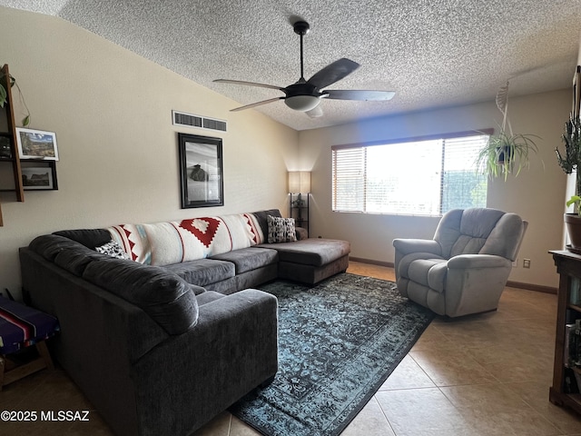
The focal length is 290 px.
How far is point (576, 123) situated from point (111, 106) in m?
3.77

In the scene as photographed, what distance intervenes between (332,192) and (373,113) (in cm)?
144

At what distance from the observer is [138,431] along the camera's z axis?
1.21 meters

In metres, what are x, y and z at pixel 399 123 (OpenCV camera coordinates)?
(1.62, -1.41, 4.30)

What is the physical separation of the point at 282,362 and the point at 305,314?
31.4 inches

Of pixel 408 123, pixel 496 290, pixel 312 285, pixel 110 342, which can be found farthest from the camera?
pixel 408 123

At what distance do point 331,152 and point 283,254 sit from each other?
2.22 m

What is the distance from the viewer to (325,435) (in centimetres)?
145

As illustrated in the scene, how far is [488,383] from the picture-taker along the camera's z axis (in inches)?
71.8

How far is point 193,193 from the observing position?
3.84 m

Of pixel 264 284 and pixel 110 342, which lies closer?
pixel 110 342

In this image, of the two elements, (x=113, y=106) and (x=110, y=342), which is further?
(x=113, y=106)

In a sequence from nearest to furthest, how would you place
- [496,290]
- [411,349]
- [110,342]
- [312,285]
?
[110,342] → [411,349] → [496,290] → [312,285]

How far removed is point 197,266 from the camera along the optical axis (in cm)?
300

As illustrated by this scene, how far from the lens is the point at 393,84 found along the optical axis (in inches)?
130

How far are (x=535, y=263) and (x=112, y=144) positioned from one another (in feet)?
16.4

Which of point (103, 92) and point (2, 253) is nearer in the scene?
point (2, 253)

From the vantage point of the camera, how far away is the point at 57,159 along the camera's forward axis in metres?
2.65

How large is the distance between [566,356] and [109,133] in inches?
159

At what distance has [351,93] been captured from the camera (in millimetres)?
2371

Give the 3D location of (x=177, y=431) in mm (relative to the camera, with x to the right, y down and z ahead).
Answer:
(-519, 982, 1332)

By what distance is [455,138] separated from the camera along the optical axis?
3.88 m

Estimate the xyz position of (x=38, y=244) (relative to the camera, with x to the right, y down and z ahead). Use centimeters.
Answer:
(-203, 22, 234)
